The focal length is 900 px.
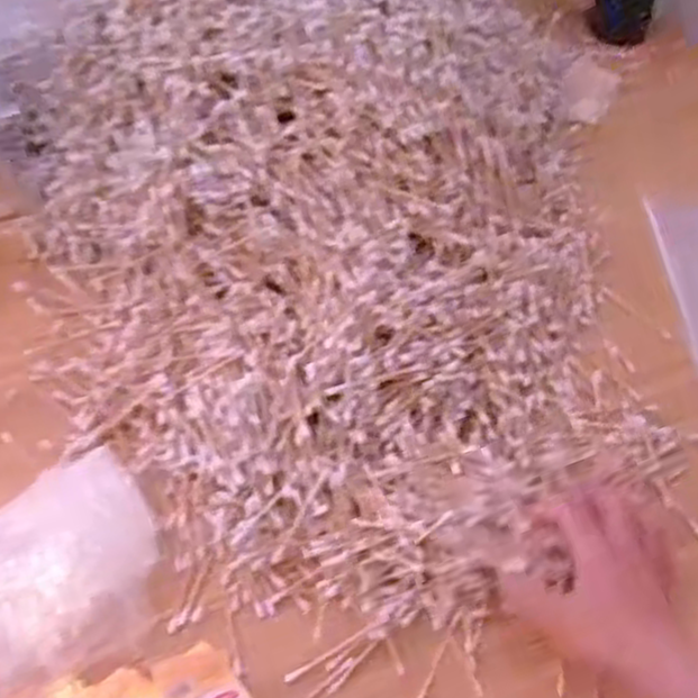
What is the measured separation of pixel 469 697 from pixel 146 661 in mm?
193

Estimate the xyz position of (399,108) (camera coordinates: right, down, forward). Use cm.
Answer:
(4.0, -17.7, 68.6)

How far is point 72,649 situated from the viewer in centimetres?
54.1

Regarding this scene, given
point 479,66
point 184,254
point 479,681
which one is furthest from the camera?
point 479,66

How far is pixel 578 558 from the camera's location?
1.743 feet

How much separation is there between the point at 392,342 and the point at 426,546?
0.474 feet

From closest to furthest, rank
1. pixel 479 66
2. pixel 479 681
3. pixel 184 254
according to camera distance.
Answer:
1. pixel 479 681
2. pixel 184 254
3. pixel 479 66

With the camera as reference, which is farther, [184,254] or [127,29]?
[127,29]

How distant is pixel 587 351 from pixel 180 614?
13.40 inches

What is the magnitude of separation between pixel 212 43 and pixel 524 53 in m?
0.253

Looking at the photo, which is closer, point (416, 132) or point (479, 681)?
point (479, 681)

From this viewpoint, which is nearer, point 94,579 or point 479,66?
point 94,579

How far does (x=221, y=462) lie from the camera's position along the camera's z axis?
1.926 ft

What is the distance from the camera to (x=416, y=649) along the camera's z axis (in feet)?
1.750

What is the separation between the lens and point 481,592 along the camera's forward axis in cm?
54.0

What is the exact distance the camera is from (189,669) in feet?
1.762

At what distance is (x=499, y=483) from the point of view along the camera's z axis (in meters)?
0.566

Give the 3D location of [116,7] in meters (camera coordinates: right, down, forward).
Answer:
(-0.181, -0.270, 0.776)

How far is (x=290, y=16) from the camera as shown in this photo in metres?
0.732

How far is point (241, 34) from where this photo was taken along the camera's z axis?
0.732 meters

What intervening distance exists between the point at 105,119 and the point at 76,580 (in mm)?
375

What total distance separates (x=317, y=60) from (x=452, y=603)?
1.374ft

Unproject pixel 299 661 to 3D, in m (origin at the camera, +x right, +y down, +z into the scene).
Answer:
(-0.029, 0.188, 0.534)
